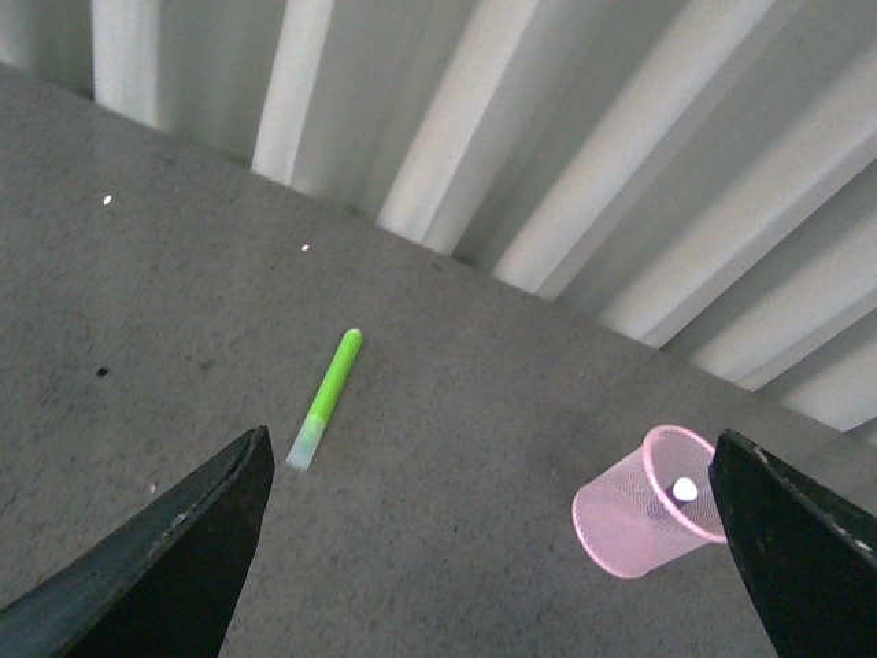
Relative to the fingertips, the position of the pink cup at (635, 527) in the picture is lower.
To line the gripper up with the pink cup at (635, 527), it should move 0.13 meters to the right and 0.24 meters down.
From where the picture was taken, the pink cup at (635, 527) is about 0.39 meters away.
